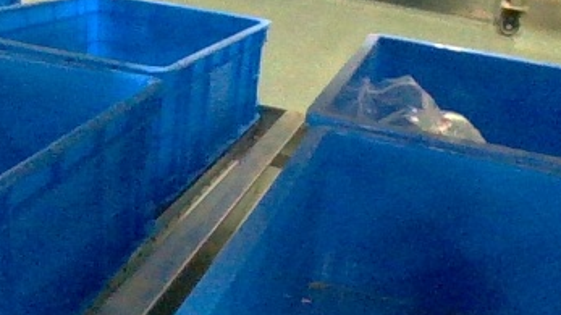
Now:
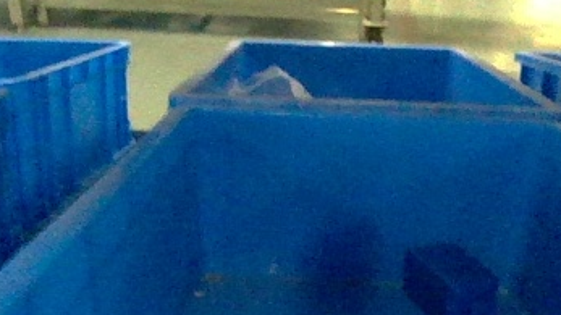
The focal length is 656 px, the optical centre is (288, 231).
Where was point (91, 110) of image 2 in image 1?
[226, 90]
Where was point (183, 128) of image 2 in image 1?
[319, 153]
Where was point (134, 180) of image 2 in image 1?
[275, 219]
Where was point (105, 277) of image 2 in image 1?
[240, 313]
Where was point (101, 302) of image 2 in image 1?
out of view
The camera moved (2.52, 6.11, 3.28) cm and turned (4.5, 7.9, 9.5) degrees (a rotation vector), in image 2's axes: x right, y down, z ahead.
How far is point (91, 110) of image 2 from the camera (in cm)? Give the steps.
Match in image 1: (226, 90)
Lens distortion: small
Without the rotation = (226, 90) rotated by (-4.5, -7.9, -9.5) degrees = (116, 160)
Shift in y = 160 − 110 = 50 px
Pixels from centre = 160 − 231 = -71 px
Depth = (focal length × move down − pixels from centre × move ahead) ÷ shift = (656 × 6.11 − (-71) × 3.28) ÷ 50 = (4008.16 − (-232.88)) ÷ 50 = 4241.04 ÷ 50 = 84.8 cm
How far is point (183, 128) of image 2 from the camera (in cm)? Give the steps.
Match in image 1: (319, 153)
Lens distortion: small
Without the rotation = (319, 153) rotated by (-4.5, -7.9, -9.5) degrees = (220, 208)
Shift in y = 208 − 128 = 80 px
Pixels from centre = 208 − 231 = -23 px
Depth = (focal length × move down − pixels from centre × move ahead) ÷ shift = (656 × 6.11 − (-23) × 3.28) ÷ 80 = (4008.16 − (-75.44)) ÷ 80 = 4083.6 ÷ 80 = 51.0 cm
